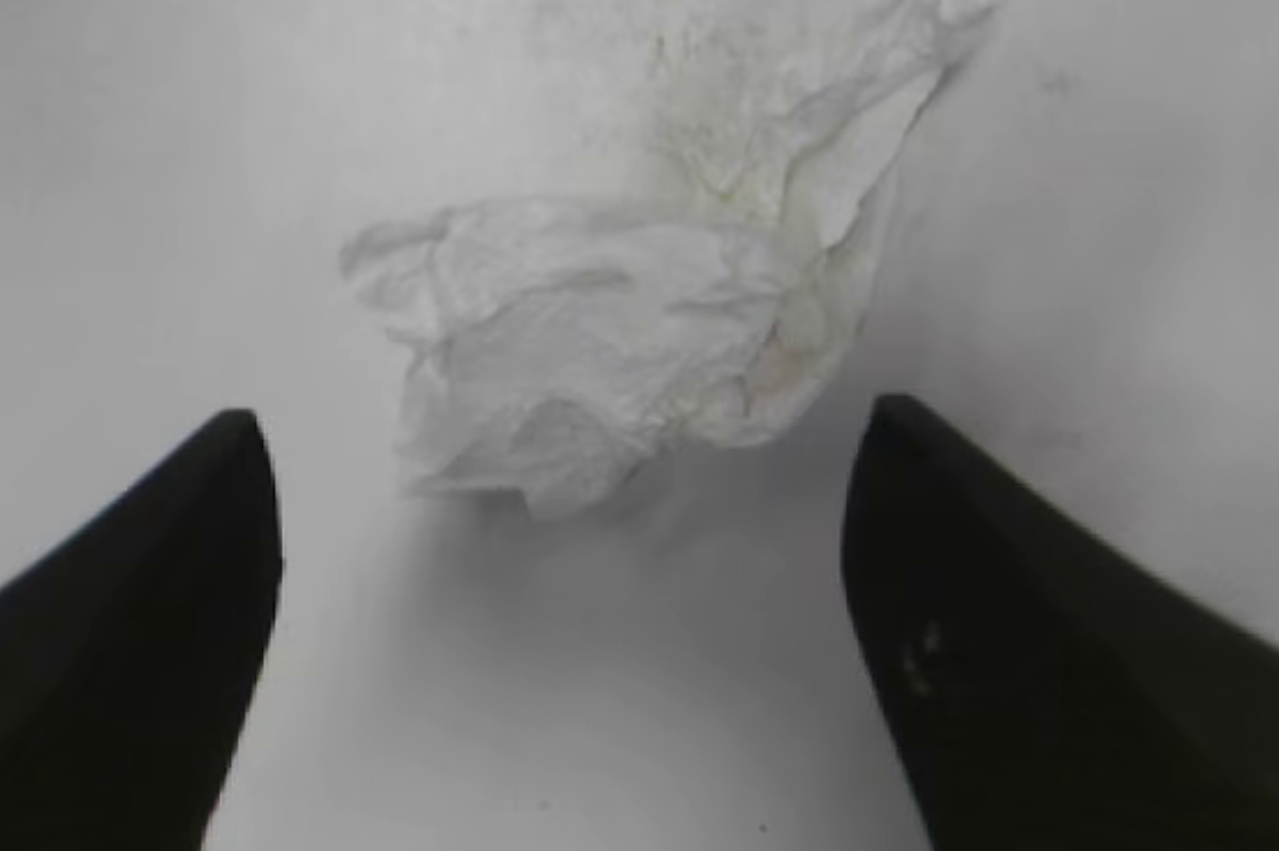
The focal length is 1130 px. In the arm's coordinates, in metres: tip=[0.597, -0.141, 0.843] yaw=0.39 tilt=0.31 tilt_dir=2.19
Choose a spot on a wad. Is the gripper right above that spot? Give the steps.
Wad: at (641, 317)
Where the gripper would land: (585, 378)
Gap right in the image ≈ 0.009 m
Gap up in the image ≈ 0.008 m
Image right, in the arm's axes = (cos(yaw), sin(yaw)) = (cos(0.39), sin(0.39)) = (0.925, 0.380)
Image up, in the arm's axes = (-sin(yaw), cos(yaw)) = (-0.380, 0.925)
Move = gap right · image right + gap up · image up = 0.009 · (0.925, 0.380) + 0.008 · (-0.380, 0.925) = (0.005, 0.011) m
New position = tip + move = (0.597, -0.141) + (0.005, 0.011) = (0.602, -0.130) m
Distance to move = √(0.005² + 0.011²) = 0.012 m
Lined up (within 0.02 m)? 0.012 < 0.02, so yes
